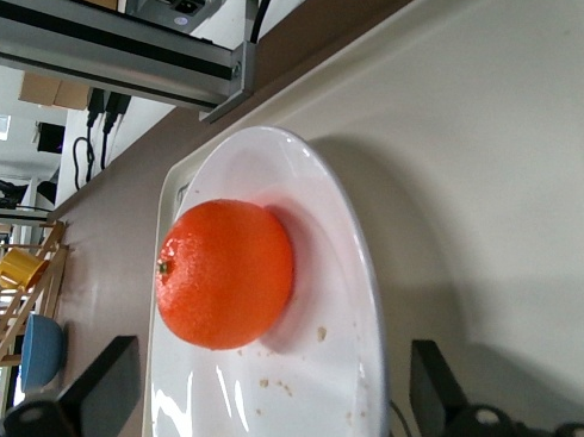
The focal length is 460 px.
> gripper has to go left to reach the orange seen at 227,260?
Yes.
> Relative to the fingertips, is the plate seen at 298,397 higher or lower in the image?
Lower.
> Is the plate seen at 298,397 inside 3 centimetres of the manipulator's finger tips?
No.
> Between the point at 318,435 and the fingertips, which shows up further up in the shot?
The fingertips.
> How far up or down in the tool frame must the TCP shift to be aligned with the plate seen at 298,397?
4.6 centimetres down.
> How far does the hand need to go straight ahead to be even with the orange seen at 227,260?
About 5.0 centimetres.
